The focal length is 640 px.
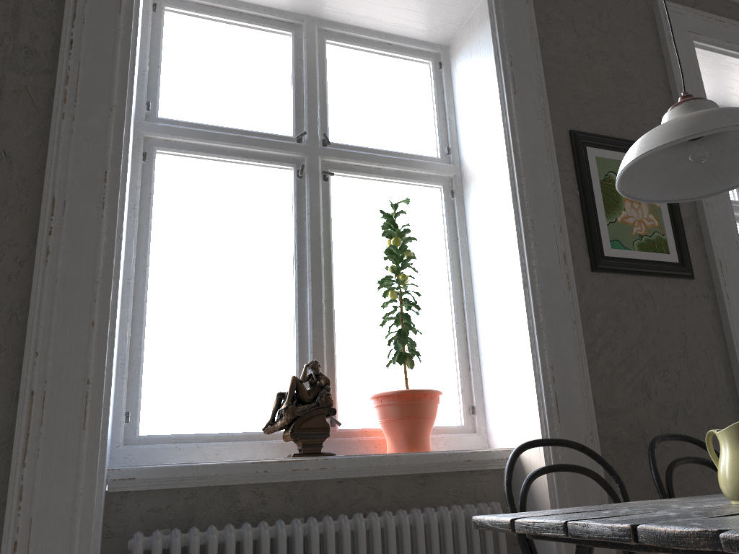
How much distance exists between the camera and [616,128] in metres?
2.77

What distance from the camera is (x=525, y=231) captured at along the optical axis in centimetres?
238

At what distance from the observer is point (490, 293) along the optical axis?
2534 mm

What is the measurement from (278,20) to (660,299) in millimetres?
1978

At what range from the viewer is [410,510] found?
2.09 m

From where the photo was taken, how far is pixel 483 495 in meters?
2.25

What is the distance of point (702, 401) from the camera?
2482 millimetres

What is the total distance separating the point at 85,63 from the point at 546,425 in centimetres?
186

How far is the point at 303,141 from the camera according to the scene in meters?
2.62

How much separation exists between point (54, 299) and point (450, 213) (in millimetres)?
1616

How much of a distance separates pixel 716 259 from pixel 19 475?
8.54ft

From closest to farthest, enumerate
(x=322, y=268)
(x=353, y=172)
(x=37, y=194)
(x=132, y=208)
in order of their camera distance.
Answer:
1. (x=37, y=194)
2. (x=132, y=208)
3. (x=322, y=268)
4. (x=353, y=172)

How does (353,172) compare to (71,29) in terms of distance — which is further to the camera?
(353,172)

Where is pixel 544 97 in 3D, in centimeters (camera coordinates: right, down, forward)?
(60, -74, 261)

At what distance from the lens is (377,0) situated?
8.91 feet

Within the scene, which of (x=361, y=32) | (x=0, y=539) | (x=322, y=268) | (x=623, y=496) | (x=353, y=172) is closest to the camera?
(x=0, y=539)

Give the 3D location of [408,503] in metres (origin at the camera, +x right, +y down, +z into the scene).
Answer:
(0.04, 0.76, 2.14)

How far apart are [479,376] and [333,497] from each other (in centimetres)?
80

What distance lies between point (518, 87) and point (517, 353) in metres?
1.07

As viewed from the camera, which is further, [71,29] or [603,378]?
[603,378]

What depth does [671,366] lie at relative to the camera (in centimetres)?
248

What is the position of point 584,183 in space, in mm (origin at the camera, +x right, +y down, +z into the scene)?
(756, -376, 2572)

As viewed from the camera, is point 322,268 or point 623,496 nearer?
point 623,496
